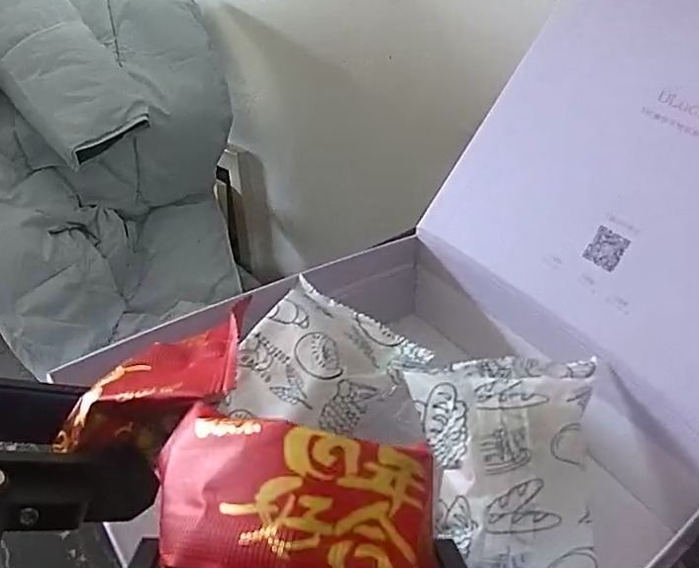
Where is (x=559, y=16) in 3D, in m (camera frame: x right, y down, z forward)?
(0.131, -0.171, 0.339)

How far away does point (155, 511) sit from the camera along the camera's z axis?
25.7 centimetres

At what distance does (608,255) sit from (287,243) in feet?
2.225

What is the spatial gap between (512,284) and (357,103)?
1.444 feet

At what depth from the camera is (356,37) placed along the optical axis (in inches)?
25.52

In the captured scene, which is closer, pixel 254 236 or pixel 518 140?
pixel 518 140

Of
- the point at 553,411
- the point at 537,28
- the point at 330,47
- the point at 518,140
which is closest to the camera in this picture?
the point at 553,411

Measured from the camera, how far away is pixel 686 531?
191mm

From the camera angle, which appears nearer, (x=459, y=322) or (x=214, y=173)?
(x=459, y=322)

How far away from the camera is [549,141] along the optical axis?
1.047ft

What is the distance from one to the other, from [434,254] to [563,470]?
0.540 feet

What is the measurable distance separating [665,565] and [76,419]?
23.0 centimetres

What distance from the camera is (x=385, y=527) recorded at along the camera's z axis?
9.3 centimetres

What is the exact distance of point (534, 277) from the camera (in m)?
0.304

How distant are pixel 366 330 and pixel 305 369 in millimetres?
40

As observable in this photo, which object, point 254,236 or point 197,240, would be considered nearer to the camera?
point 197,240

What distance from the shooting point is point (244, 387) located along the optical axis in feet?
0.886

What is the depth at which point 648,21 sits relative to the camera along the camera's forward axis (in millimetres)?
298

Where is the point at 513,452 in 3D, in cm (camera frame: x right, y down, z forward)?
(6.4, 6.3, 22.3)

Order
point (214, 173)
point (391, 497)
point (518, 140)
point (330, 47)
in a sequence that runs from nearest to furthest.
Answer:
point (391, 497) < point (518, 140) < point (330, 47) < point (214, 173)

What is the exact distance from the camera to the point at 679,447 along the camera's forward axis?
0.236 m

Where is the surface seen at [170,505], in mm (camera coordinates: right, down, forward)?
(-32, 39, 101)

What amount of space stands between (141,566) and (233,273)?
78.9 centimetres
